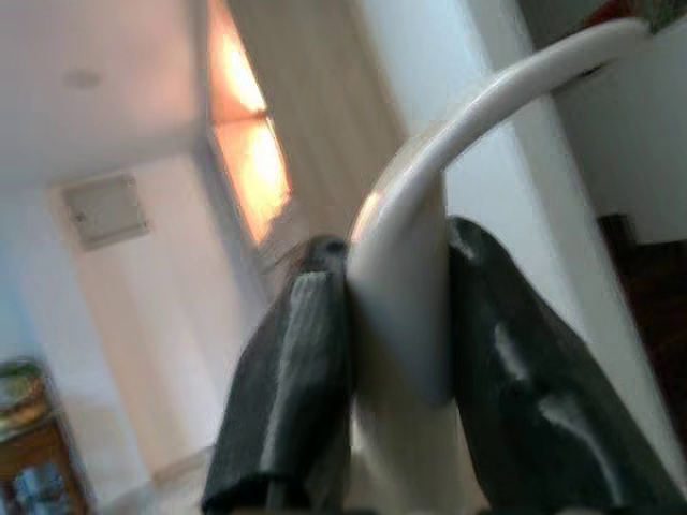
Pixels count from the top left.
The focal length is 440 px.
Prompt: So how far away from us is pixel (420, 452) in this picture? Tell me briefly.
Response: 8.1 centimeters.

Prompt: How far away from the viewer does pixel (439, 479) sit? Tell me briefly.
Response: Its depth is about 8.5 centimeters.

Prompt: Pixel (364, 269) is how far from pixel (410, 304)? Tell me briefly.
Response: They're about 1.0 centimeters apart.

